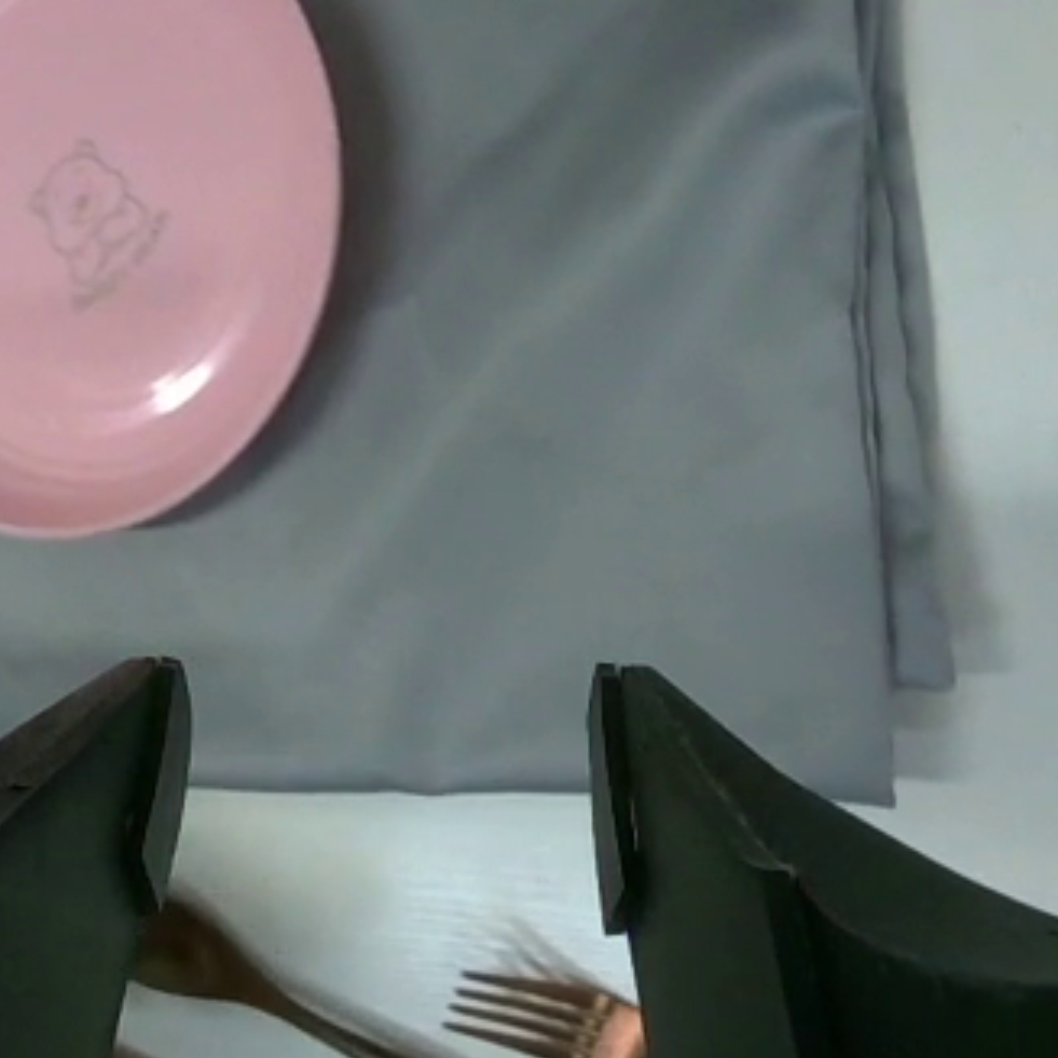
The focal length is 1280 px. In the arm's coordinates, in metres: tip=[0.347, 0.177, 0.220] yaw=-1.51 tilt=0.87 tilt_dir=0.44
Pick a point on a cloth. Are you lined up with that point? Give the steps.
Cloth: pixel (600, 412)
Going straight down, the gripper lands at: (716, 555)
Error right in the picture ≈ -0.031 m
Error up in the picture ≈ 0.036 m
Picture right, in the arm's axes = (cos(yaw), sin(yaw)) = (cos(-1.51), sin(-1.51)) = (0.061, -0.998)
Picture up, in the arm's axes = (-sin(yaw), cos(yaw)) = (0.998, 0.061)
Move = error right × picture right + error up × picture up = -0.031 × (0.061, -0.998) + 0.036 × (0.998, 0.061) = (0.034, 0.033) m
Target = tip + move = (0.347, 0.177) + (0.034, 0.033) = (0.381, 0.210) m
Distance to move = √(0.034² + 0.033²) = 0.047 m
Lined up (within 0.02 m)? 0.047 ≥ 0.02, so no
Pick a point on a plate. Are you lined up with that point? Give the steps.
Plate: pixel (66, 186)
Going straight down, the gripper lands at: (716, 555)
Error right in the picture ≈ -0.203 m
Error up in the picture ≈ 0.108 m
Picture right, in the arm's axes = (cos(yaw), sin(yaw)) = (cos(-1.51), sin(-1.51)) = (0.061, -0.998)
Picture up, in the arm's axes = (-sin(yaw), cos(yaw)) = (0.998, 0.061)
Move = error right × picture right + error up × picture up = -0.203 × (0.061, -0.998) + 0.108 × (0.998, 0.061) = (0.095, 0.209) m
Target = tip + move = (0.347, 0.177) + (0.095, 0.209) = (0.442, 0.386) m
Distance to move = √(0.095² + 0.209²) = 0.230 m
Lined up (within 0.02 m)? 0.230 ≥ 0.02, so no
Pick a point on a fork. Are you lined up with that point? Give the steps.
Fork: pixel (551, 1020)
Going straight down, the gripper lands at: (716, 555)
Error right in the picture ≈ -0.048 m
Error up in the picture ≈ -0.137 m
Picture right, in the arm's axes = (cos(yaw), sin(yaw)) = (cos(-1.51), sin(-1.51)) = (0.061, -0.998)
Picture up, in the arm's axes = (-sin(yaw), cos(yaw)) = (0.998, 0.061)
Move = error right × picture right + error up × picture up = -0.048 × (0.061, -0.998) + (-0.137) × (0.998, 0.061) = (-0.140, 0.040) m
Target = tip + move = (0.347, 0.177) + (-0.140, 0.040) = (0.207, 0.217) m
Distance to move = √((-0.140)² + 0.040²) = 0.146 m
Lined up (within 0.02 m)? 0.146 ≥ 0.02, so no
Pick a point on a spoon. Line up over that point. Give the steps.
Spoon: pixel (218, 969)
Going straight down, the gripper lands at: (716, 555)
Error right in the picture ≈ -0.156 m
Error up in the picture ≈ -0.138 m
Picture right, in the arm's axes = (cos(yaw), sin(yaw)) = (cos(-1.51), sin(-1.51)) = (0.061, -0.998)
Picture up, in the arm's axes = (-sin(yaw), cos(yaw)) = (0.998, 0.061)
Move = error right × picture right + error up × picture up = -0.156 × (0.061, -0.998) + (-0.138) × (0.998, 0.061) = (-0.147, 0.147) m
Target = tip + move = (0.347, 0.177) + (-0.147, 0.147) = (0.200, 0.324) m
Distance to move = √((-0.147)² + 0.147²) = 0.208 m
Lined up already (within 0.02 m)? 0.208 ≥ 0.02, so no
